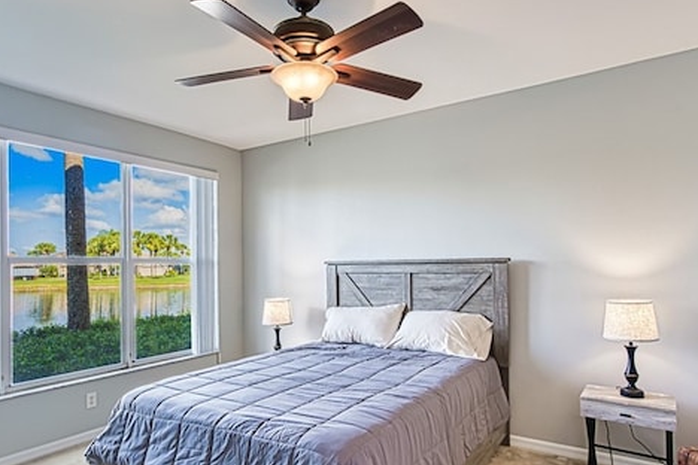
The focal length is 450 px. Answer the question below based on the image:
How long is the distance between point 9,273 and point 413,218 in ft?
10.6

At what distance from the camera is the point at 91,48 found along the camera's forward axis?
2.78 meters

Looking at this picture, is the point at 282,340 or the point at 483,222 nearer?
the point at 483,222

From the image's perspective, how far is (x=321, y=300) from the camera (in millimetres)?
4592

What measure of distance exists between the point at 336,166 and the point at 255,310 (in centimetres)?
189

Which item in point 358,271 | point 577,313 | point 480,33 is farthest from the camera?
point 358,271

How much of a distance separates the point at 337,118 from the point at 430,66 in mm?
1267

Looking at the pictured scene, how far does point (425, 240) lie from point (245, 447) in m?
2.55

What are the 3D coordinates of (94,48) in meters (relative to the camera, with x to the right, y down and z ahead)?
(-1.55, -1.12, 2.78)

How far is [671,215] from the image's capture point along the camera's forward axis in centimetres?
298

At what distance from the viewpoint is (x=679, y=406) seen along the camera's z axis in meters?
2.87

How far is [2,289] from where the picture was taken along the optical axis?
3233 mm

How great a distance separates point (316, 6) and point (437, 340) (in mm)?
2376

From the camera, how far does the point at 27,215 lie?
11.4 ft

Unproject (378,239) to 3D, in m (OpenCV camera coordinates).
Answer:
(0.27, 0.07, 4.24)

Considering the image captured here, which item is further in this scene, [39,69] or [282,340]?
[282,340]

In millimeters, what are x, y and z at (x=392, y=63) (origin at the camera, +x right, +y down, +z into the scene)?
(289, -1106, 3034)

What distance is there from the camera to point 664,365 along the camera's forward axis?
9.63 ft

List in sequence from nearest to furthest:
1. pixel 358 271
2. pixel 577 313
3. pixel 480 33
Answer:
1. pixel 480 33
2. pixel 577 313
3. pixel 358 271

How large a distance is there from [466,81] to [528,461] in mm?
2793

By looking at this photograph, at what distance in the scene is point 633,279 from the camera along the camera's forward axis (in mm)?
3075

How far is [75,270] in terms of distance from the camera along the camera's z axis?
148 inches

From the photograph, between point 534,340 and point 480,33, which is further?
point 534,340
